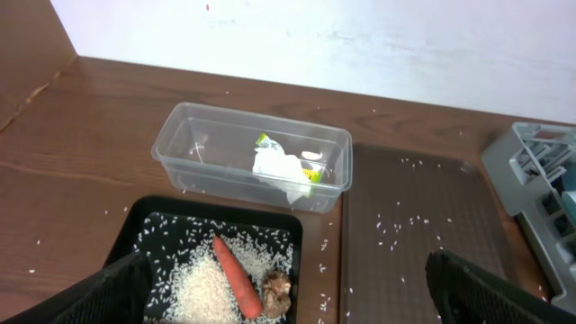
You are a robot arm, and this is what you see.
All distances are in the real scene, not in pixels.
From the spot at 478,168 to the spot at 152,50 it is 0.795 metres.
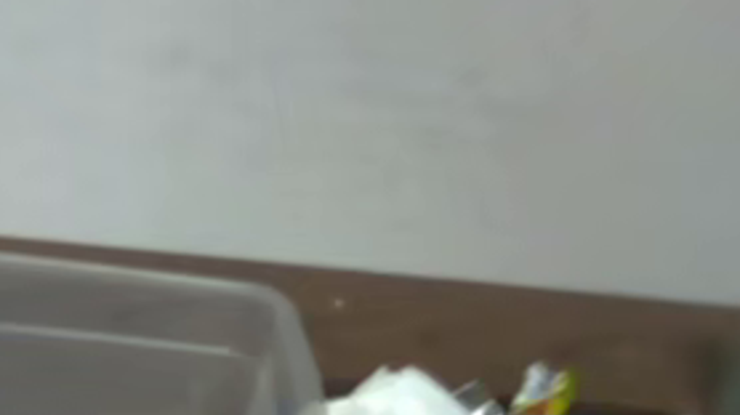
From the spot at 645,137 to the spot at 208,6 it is 0.352 metres.
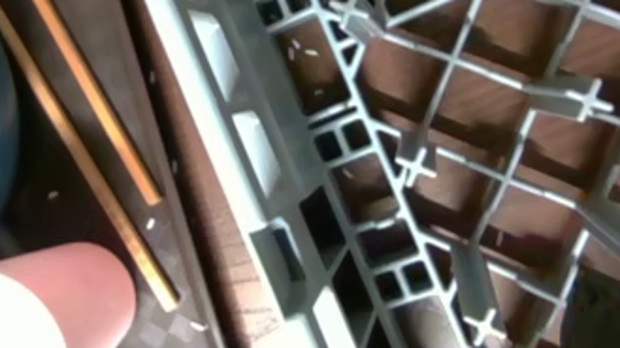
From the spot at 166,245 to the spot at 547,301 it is 0.177 metres.
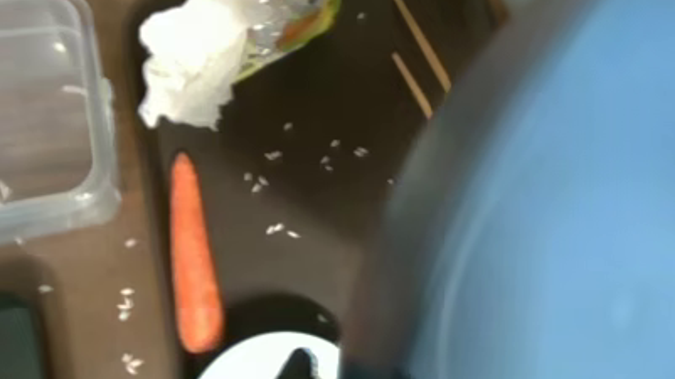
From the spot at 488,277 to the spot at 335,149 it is 0.300 metres.
